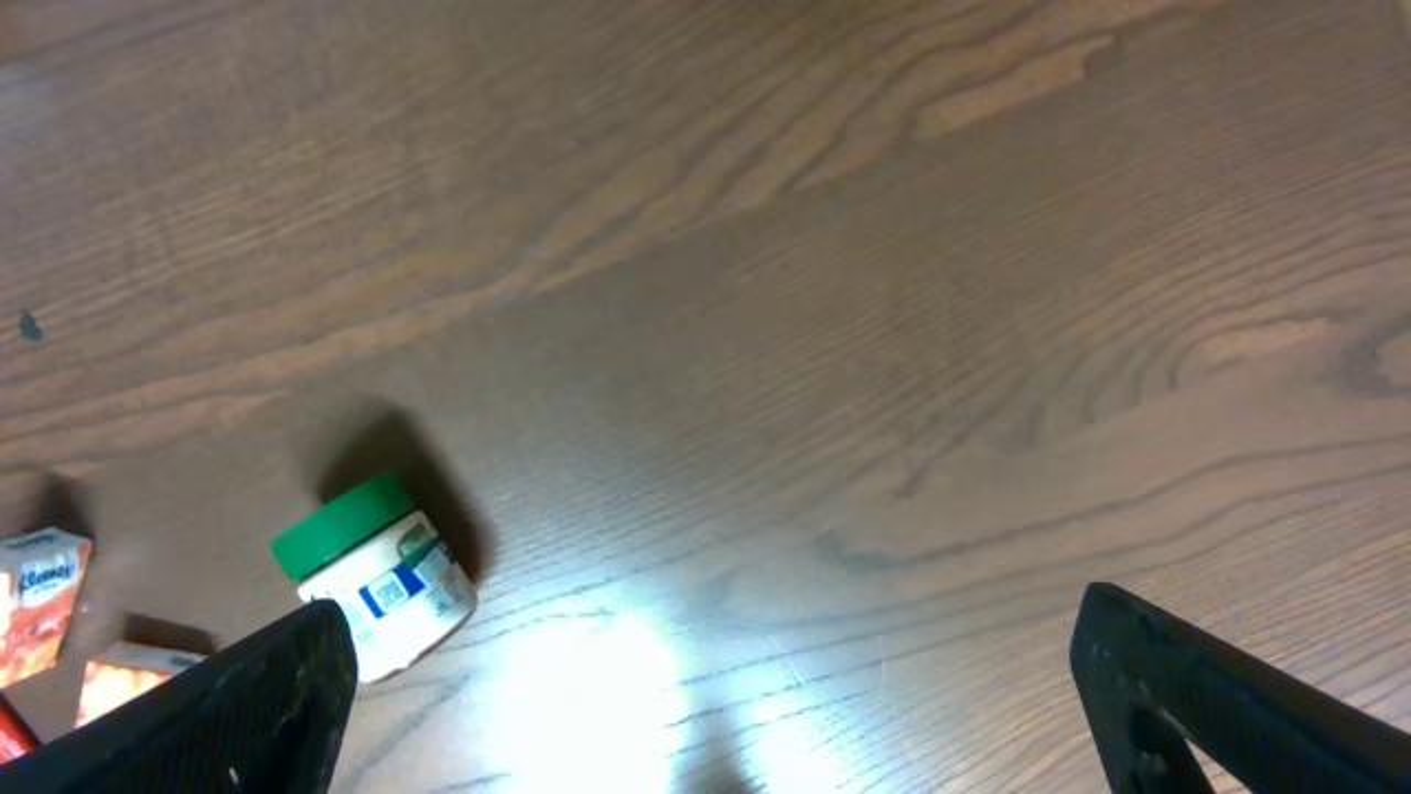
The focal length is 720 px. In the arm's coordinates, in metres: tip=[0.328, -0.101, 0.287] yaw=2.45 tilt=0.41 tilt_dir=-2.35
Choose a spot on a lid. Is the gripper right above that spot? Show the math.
Lid: pixel (349, 519)
Where the gripper would land: (681, 445)
Offset right in the image: about -0.157 m
Offset up in the image: about -0.030 m
Image right, in the arm's axes = (cos(yaw), sin(yaw)) = (cos(2.45), sin(2.45)) = (-0.770, 0.638)
Image up, in the arm's axes = (-sin(yaw), cos(yaw)) = (-0.638, -0.770)
Move = offset right * image right + offset up * image up = -0.157 * (-0.770, 0.638) + (-0.030) * (-0.638, -0.770) = (0.140, -0.077) m
Goal = tip + move = (0.328, -0.101) + (0.140, -0.077) = (0.468, -0.178) m
Length of the move = sqrt(0.140^2 + (-0.077)^2) = 0.160 m
Lined up (within 0.02 m)? 0.160 >= 0.02, so no
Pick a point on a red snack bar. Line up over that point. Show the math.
Red snack bar: pixel (40, 554)
Where the gripper would land: (681, 445)
Offset right in the image: about -0.326 m
Offset up in the image: about -0.055 m
Image right, in the arm's axes = (cos(yaw), sin(yaw)) = (cos(2.45), sin(2.45)) = (-0.770, 0.638)
Image up, in the arm's axes = (-sin(yaw), cos(yaw)) = (-0.638, -0.770)
Move = offset right * image right + offset up * image up = -0.326 * (-0.770, 0.638) + (-0.055) * (-0.638, -0.770) = (0.286, -0.166) m
Goal = tip + move = (0.328, -0.101) + (0.286, -0.166) = (0.614, -0.267) m
Length of the move = sqrt(0.286^2 + (-0.166)^2) = 0.331 m
Lined up before the move (within 0.02 m)? 0.331 >= 0.02, so no
